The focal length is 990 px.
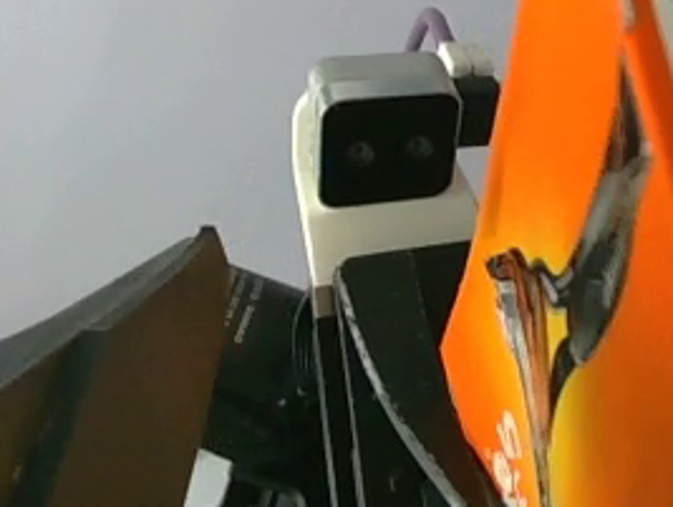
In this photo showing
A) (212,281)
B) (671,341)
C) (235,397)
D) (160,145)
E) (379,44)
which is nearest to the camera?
(671,341)

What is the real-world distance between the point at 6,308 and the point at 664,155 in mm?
791

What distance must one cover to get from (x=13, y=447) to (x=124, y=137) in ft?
2.220

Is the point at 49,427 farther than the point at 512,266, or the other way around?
the point at 512,266

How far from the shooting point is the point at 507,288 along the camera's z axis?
7.20 inches

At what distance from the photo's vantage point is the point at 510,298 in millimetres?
182

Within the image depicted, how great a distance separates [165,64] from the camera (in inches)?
28.45

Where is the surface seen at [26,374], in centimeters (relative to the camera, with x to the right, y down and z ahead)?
(-2.8, 1.1, 10.0)

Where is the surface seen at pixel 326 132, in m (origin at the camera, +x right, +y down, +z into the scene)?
(-0.002, -0.035, 0.284)

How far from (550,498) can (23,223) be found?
0.676 m

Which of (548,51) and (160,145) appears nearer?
(548,51)

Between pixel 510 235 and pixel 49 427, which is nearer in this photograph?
pixel 49 427

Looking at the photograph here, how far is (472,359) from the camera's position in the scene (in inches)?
9.05

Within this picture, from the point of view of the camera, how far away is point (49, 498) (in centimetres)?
9.9

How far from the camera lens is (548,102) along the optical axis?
12.5cm

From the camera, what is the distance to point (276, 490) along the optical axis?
39.3 cm

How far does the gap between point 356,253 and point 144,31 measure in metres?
0.464

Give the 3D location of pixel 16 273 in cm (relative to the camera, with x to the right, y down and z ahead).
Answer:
(-23.8, 1.2, 80.8)

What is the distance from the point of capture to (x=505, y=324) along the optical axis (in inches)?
7.64

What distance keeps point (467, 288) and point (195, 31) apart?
1.760 feet

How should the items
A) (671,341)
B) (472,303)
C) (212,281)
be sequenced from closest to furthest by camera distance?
(671,341) → (212,281) → (472,303)

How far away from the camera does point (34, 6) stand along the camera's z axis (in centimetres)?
71.3

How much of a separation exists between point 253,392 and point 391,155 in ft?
0.355
